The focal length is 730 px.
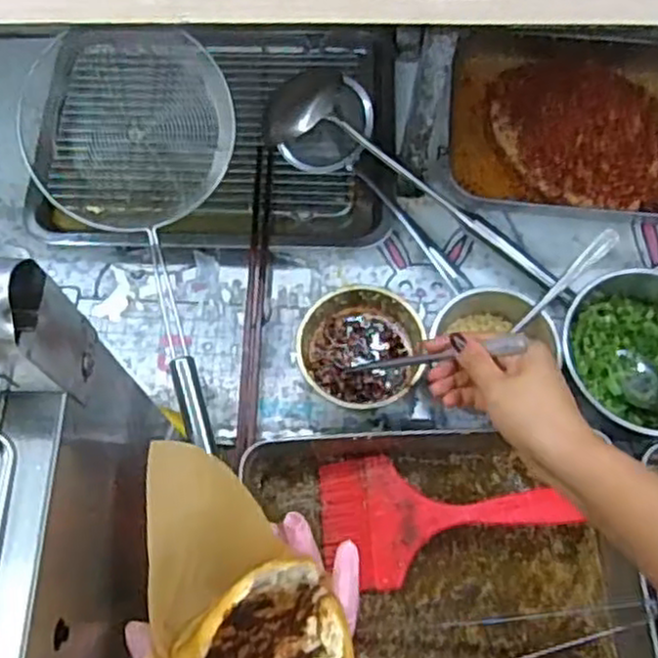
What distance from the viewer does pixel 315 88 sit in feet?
2.219

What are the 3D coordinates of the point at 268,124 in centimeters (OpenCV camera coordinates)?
(-5.9, -19.8, 69.4)

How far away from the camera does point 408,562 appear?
0.573 m

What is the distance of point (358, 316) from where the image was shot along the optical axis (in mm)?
649

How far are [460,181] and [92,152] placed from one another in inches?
14.13

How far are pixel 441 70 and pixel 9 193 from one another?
449mm

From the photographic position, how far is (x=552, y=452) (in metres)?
0.464

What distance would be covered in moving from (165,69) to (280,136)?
12.4 centimetres

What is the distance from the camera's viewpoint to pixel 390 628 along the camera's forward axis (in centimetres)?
56.9

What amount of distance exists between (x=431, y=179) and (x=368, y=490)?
315 mm

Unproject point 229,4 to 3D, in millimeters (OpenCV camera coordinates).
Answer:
(-68, -221, 484)

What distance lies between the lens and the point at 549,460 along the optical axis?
465mm

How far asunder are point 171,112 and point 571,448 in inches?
18.39

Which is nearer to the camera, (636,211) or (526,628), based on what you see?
(526,628)

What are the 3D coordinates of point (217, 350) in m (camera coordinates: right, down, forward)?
(-0.101, 0.018, 0.659)

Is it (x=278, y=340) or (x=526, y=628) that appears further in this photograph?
(x=278, y=340)

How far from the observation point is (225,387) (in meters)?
0.644

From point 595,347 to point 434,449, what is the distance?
163 mm

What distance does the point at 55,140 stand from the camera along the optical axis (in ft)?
2.292

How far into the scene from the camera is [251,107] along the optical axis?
2.284 ft

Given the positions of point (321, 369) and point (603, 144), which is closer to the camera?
point (321, 369)
